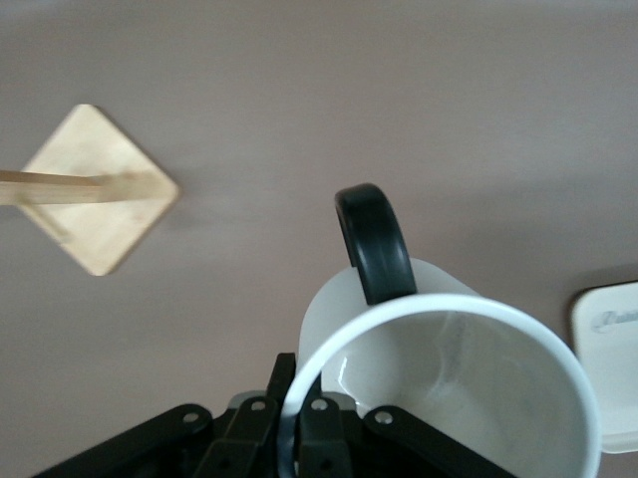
Operator: Between the handle at [374, 239] and the tray at [608, 339], which is further from where the shot was taken?
[A] the tray
[B] the handle
Robot: A
Operator: Distance of pixel [494, 419] from the lens?
[A] 0.322 meters
[B] 0.157 meters
Robot: B
Operator: pixel [586, 118] further from lens than pixel [44, 461]
[A] Yes
[B] No
Robot: B
Operator: Can you tell how far pixel [356, 137] is from the camera?
[A] 0.472 meters
[B] 0.979 meters
Robot: A
